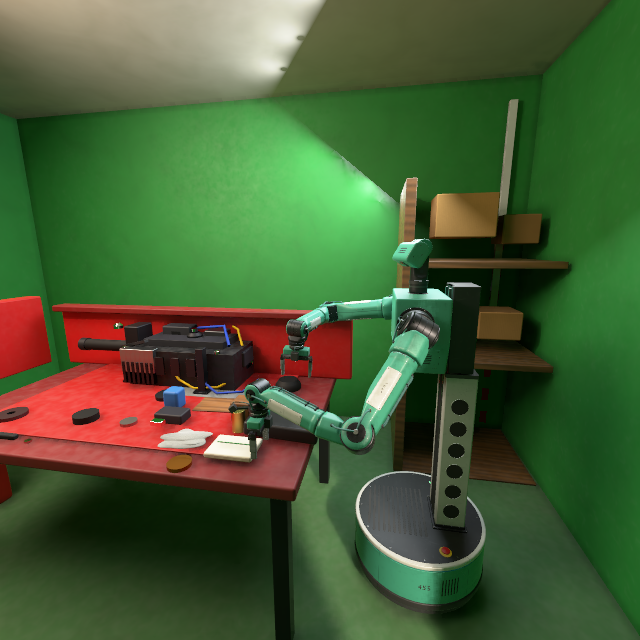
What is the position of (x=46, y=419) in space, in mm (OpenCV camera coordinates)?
(-1206, 439, 1485)

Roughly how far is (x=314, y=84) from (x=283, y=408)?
92.23 inches

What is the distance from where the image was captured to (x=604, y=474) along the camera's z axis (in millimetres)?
1524

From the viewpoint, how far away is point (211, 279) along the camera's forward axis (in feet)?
9.725

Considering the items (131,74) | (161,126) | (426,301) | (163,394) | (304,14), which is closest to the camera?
(426,301)

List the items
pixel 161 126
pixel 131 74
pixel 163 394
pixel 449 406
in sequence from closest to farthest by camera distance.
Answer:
1. pixel 449 406
2. pixel 163 394
3. pixel 131 74
4. pixel 161 126

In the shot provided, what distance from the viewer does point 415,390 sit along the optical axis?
2844mm

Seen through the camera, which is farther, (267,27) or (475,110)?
(475,110)

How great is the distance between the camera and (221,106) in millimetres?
2653

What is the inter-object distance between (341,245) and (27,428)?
7.147ft

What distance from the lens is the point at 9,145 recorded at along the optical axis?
9.618 feet

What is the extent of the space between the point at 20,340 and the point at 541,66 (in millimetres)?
3704

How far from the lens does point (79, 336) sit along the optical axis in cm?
221.0

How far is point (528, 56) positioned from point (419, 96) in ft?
2.168

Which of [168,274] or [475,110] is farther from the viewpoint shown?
[168,274]

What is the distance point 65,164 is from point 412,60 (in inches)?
117.18

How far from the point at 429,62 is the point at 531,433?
2.479 m

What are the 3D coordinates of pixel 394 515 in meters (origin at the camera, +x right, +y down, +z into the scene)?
(0.340, 0.892, 1.537)

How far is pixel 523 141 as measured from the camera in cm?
234.6

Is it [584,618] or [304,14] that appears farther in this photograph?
[304,14]

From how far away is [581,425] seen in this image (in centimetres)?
170.6

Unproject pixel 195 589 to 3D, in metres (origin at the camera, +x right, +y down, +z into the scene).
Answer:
(-0.547, 1.185, 1.481)

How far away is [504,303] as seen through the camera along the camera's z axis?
2.582 metres
